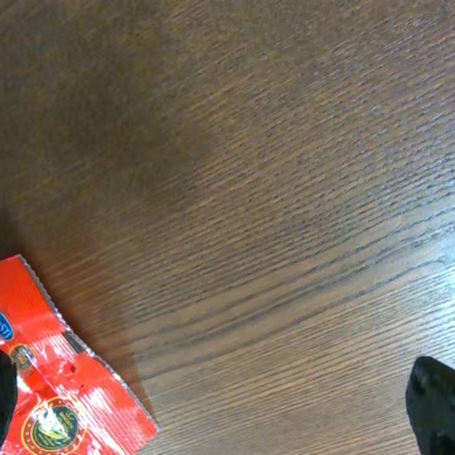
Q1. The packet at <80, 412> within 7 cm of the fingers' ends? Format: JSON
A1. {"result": false}

